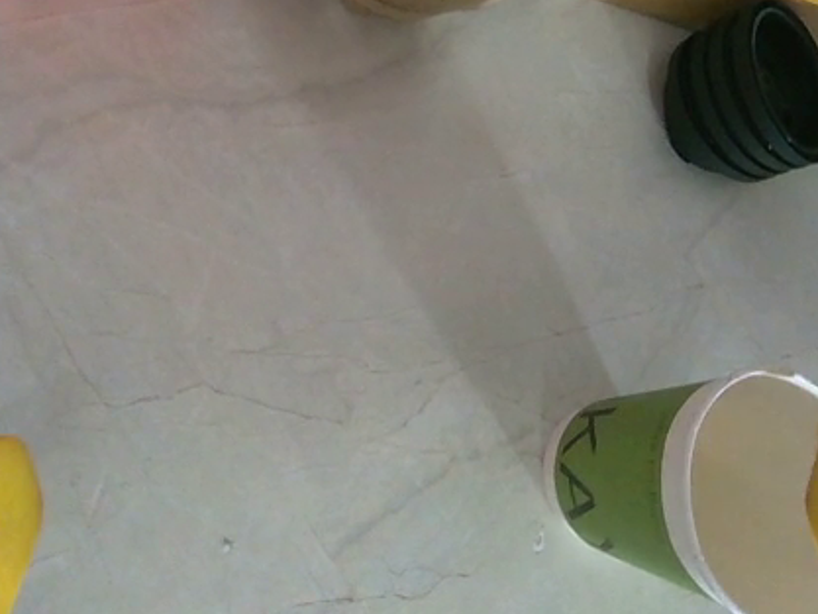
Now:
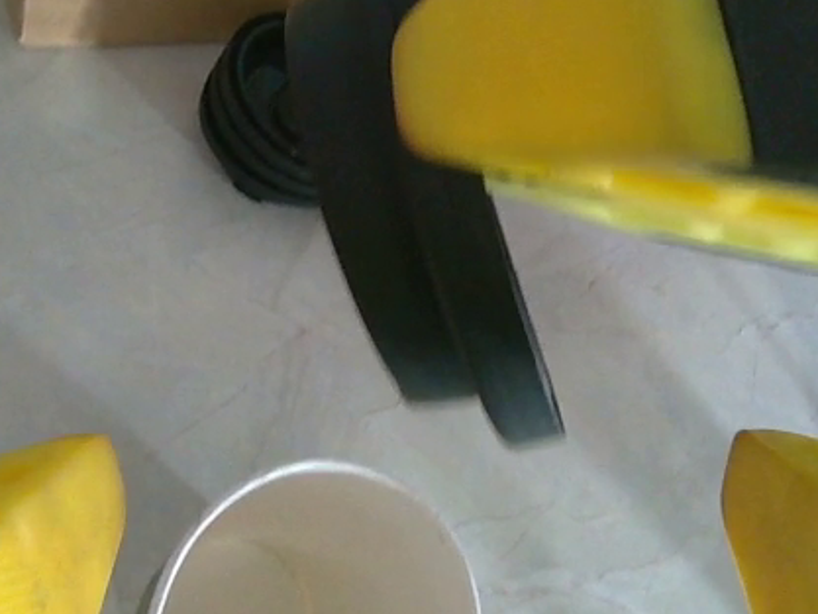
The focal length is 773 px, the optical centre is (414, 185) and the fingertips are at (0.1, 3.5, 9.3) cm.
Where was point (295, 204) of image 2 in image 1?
[726, 182]
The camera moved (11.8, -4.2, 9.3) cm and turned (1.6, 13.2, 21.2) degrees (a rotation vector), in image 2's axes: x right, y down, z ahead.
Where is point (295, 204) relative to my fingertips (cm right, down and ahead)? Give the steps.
Match in image 1: (726, 182)
Lens distortion: small
Without the rotation = (726, 182) rotated by (-1.6, -13.2, -21.2) degrees = (520, 128)
Parallax in x = 520 - 295 = 225 px
Pixels from centre = 520 - 414 = 106 px
Depth = (focal length * move right - pixels from centre * move ahead) / parallax = (773 * 11.8 - 106 * 9.3) / 225 = (9121.4 - 985.8) / 225 = 8135.6 / 225 = 36.2 cm
Right of the camera = (x - centre x) * depth / focal length = (295 - 414) * 36.2 / 773 = -5.6 cm
Down from the camera = (y - centre y) * depth / focal length = (204 - 185) * 36.2 / 773 = 0.9 cm
From the fingertips = (right, down, depth) - fingertips = (-5.6, 0.9, 36.2) - (0.1, 3.5, 9.3) = (-5.7, -2.6, 26.9) cm
Would closing now pinch that exact spot? no
